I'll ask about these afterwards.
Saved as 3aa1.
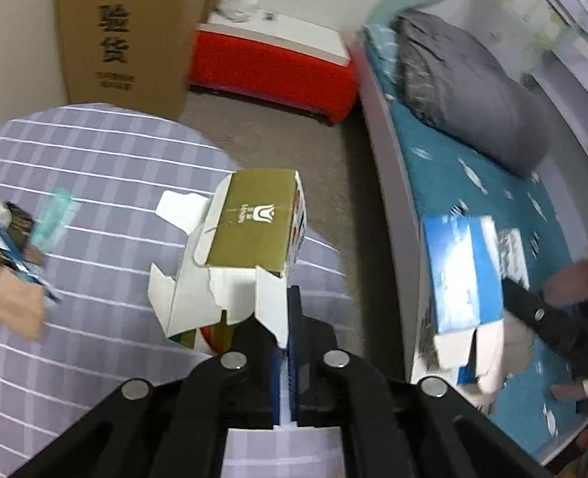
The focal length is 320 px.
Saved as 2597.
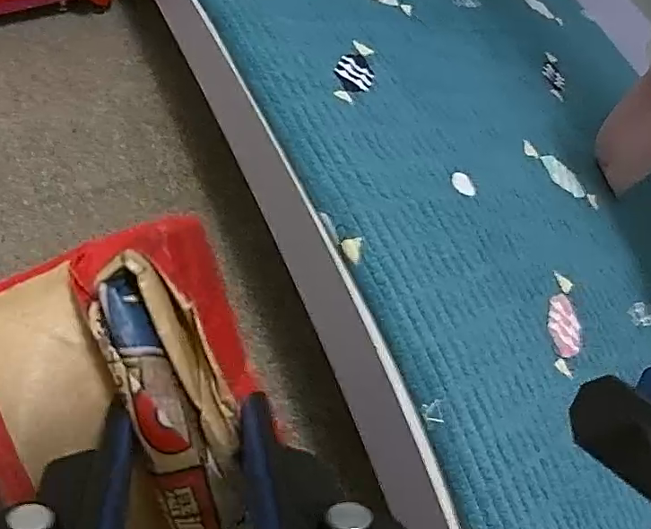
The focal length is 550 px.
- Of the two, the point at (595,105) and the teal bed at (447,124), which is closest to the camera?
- In this photo, of the point at (595,105) and the teal bed at (447,124), the one closer to the camera is the teal bed at (447,124).
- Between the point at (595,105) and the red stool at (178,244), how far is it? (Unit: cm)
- From the red stool at (178,244) to the point at (595,105) it is 124.1 cm.
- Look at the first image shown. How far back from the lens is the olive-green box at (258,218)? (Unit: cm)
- The z-distance from the camera to the olive-green box at (258,218) is 11.5 cm.
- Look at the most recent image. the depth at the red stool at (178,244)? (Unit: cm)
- The red stool at (178,244) sits 13.7 cm from the camera.
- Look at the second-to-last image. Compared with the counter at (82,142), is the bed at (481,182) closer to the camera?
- no
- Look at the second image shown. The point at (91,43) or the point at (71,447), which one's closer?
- Depth-wise, of the point at (71,447) and the point at (91,43), the nearer is the point at (71,447).
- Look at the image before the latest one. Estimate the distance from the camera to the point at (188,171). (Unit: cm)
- The point at (188,171) appears at a camera distance of 33.3 cm.
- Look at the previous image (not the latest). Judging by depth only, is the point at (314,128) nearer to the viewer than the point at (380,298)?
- no
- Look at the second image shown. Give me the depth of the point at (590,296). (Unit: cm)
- The depth at the point at (590,296) is 80.8 cm.
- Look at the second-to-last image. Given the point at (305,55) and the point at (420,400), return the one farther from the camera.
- Of the point at (305,55) and the point at (420,400), the camera is farther from the point at (305,55).
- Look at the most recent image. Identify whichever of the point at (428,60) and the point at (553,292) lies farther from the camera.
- Comparing the point at (428,60) with the point at (553,292), the object at greater depth is the point at (428,60).
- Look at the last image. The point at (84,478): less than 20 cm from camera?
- yes
